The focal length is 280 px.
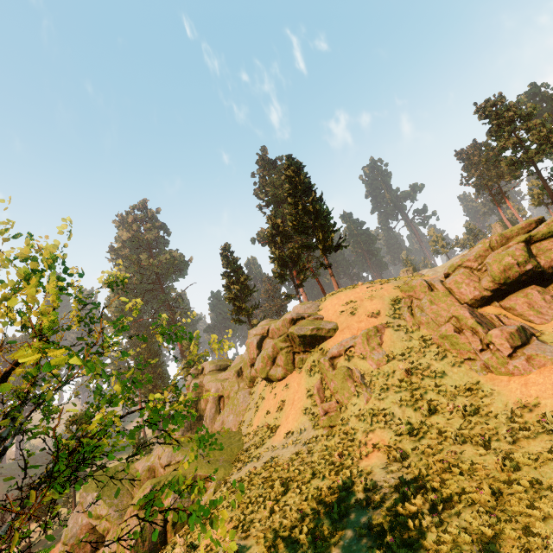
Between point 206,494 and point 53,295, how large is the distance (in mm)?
16614

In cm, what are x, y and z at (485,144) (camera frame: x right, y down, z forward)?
(2988, -1887, 3959)

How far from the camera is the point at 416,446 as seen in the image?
411 inches

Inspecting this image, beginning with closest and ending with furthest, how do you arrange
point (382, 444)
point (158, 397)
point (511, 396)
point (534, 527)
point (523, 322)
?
1. point (158, 397)
2. point (534, 527)
3. point (511, 396)
4. point (382, 444)
5. point (523, 322)

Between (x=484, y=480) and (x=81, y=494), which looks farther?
(x=81, y=494)

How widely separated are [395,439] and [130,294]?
69.9 meters

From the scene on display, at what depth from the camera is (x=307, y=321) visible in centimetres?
1950

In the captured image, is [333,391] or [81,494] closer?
[333,391]

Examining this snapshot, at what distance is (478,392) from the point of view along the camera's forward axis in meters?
11.0

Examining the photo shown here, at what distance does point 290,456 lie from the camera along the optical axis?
13.4 meters

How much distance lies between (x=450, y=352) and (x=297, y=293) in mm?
23027

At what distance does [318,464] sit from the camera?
1208 cm

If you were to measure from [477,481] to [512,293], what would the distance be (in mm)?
10497

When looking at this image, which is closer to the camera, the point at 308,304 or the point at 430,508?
the point at 430,508

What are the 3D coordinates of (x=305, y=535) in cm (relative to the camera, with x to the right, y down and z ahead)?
(92, 820, 877)

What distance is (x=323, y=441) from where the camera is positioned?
13484 millimetres

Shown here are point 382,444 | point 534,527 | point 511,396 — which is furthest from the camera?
point 382,444

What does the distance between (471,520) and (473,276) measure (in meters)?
12.1

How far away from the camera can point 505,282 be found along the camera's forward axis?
1397 cm

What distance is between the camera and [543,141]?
33719 mm

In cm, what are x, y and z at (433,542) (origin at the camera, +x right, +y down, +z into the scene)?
(395, 669, 696)

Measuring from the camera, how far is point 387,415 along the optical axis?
1244 centimetres

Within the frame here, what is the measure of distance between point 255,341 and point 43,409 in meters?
19.0
